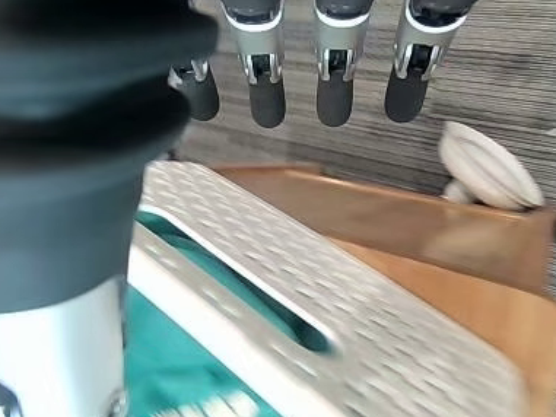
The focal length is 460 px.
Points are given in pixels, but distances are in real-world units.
From the spot at pixel column 340, row 72, how far is the spot at pixel column 158, row 216? Answer in a sentence.
The direct distance between the spot at pixel column 340, row 72 and the spot at pixel column 158, row 216 works out to 11.9 cm.
What distance separates the spot at pixel column 193, row 60 from the camera? Answer in a sentence.
The spot at pixel column 193, row 60 sits 7.0 cm from the camera.
Need depth of the spot at pixel column 158, row 204 from the camera. Answer in a sentence.
From the viewpoint of this photo, the spot at pixel column 158, row 204 is 24.1 cm away.
Which one is closer up, the spot at pixel column 371, row 178 or the spot at pixel column 439, row 267? Answer in a sentence.
Of the spot at pixel column 371, row 178 and the spot at pixel column 439, row 267, nearest the camera position is the spot at pixel column 439, row 267.
how far apart the spot at pixel column 193, row 60 and the spot at pixel column 285, row 388
Answer in a sentence.
The 3D distance between the spot at pixel column 193, row 60 and the spot at pixel column 285, row 388 comes to 10.3 cm.
